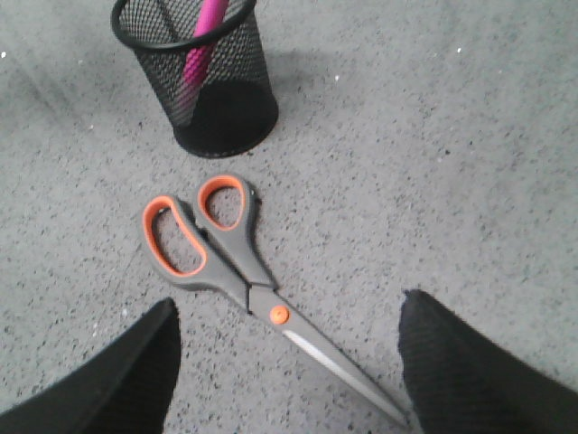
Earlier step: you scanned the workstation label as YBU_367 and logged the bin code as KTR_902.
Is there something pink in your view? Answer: Yes, there is.
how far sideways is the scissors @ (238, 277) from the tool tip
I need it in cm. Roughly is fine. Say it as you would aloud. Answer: left: three centimetres
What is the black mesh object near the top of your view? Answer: It is a round mesh holder, like a pen cup.
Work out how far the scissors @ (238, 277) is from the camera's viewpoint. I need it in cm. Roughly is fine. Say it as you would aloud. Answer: twenty-six centimetres
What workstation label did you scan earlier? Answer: The workstation label you scanned was YBU_367.
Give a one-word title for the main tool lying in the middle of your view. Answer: Scissors
